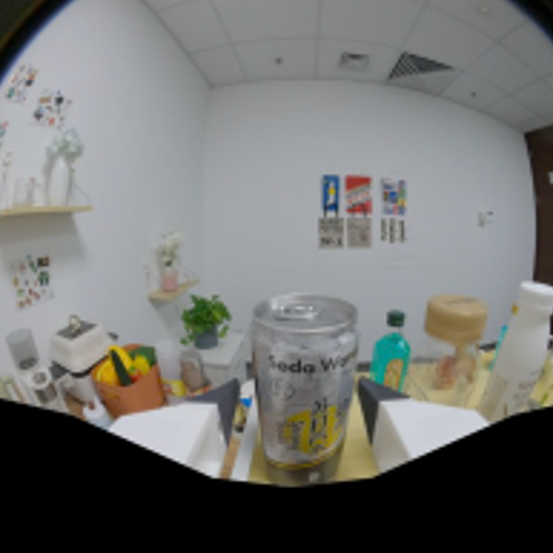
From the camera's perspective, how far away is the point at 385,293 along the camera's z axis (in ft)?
6.213

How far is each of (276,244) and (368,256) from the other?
0.721 m

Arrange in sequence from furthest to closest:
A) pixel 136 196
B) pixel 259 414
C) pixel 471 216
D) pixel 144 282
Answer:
1. pixel 471 216
2. pixel 144 282
3. pixel 136 196
4. pixel 259 414

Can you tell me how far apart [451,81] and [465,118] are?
50.2 centimetres

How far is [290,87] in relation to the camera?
1.647 m

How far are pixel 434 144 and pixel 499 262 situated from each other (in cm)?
132.8

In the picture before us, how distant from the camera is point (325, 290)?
1.942 meters

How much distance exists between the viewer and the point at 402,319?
0.220 metres

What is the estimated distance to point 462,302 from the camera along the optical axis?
11.0 cm

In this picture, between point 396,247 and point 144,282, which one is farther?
point 396,247

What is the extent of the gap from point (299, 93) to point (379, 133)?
0.745m

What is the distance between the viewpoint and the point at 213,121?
177.5cm

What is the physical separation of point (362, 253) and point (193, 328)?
4.366 ft

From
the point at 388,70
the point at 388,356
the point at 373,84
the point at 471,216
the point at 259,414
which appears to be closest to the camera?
the point at 259,414

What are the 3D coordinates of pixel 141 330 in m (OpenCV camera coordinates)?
(-0.702, 0.290, 1.148)

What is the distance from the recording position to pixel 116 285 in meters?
0.952

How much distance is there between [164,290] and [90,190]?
711 millimetres

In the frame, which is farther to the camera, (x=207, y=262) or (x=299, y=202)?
(x=207, y=262)

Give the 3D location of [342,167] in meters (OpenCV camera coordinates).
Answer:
(0.499, -0.834, 1.746)

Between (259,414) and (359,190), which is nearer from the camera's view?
(259,414)

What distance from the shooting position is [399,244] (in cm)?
180.7

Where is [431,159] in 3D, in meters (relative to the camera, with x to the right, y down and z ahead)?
(1.289, -0.977, 1.634)

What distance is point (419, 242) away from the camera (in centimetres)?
178.2
